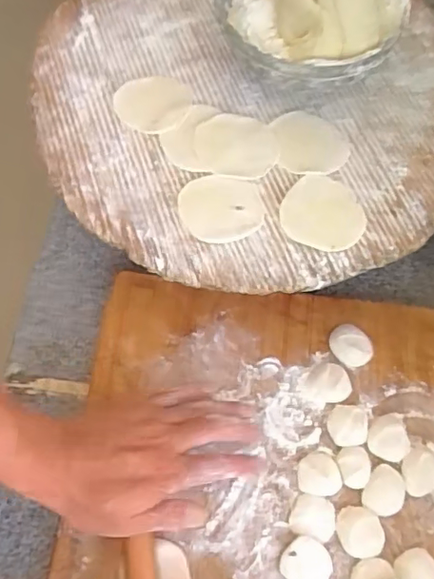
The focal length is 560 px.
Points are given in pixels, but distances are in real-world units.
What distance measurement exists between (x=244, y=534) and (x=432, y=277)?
32.5cm

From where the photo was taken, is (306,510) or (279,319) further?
(279,319)

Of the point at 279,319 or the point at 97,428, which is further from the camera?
the point at 279,319

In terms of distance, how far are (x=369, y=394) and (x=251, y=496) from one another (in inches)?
5.60

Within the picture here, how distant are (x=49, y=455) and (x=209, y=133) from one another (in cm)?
30.1

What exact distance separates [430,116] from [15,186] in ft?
5.334

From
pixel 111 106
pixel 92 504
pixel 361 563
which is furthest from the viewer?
pixel 111 106

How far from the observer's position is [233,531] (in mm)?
467

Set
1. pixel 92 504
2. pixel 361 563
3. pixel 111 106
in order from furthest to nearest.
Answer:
pixel 111 106
pixel 361 563
pixel 92 504

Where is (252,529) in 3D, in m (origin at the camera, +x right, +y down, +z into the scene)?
(0.030, 0.200, 0.469)

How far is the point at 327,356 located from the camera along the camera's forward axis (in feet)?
1.728

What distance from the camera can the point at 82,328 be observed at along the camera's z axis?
56.0 centimetres

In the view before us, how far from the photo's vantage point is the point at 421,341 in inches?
20.98

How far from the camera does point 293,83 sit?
47.0 cm

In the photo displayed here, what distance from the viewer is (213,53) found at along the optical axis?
547 millimetres

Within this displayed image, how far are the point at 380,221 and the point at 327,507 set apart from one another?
9.71 inches

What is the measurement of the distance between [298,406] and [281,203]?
0.184 meters

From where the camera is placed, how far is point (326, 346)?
529 millimetres

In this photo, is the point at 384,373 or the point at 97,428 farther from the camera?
the point at 384,373

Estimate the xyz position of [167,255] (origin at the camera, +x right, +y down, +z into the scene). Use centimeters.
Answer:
(-4.0, -2.9, 46.2)

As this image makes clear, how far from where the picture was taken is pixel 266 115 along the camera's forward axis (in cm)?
51.4

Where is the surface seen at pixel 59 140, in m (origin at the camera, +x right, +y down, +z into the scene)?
(-0.140, -0.133, 0.496)

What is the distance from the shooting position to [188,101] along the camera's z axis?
0.520 meters
